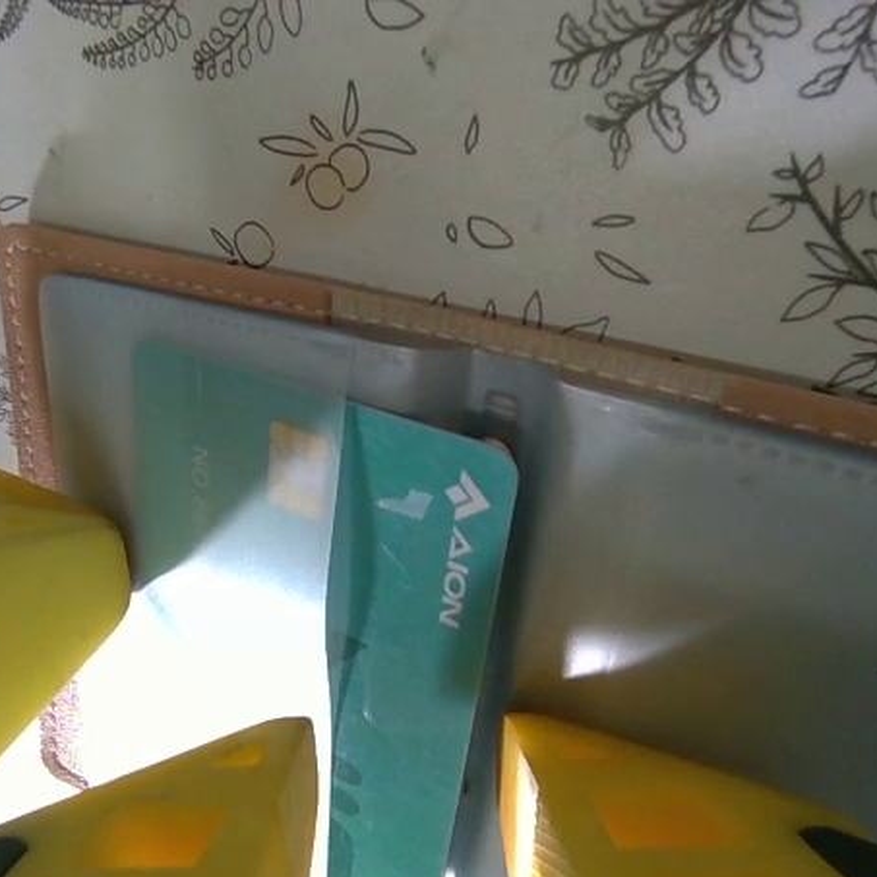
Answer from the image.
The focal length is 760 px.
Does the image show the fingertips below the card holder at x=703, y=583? Yes.
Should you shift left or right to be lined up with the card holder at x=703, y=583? Right, that's it.
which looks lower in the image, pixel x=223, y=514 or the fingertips The fingertips are lower in the image.
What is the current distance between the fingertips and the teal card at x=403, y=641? It measures 0.015 m.
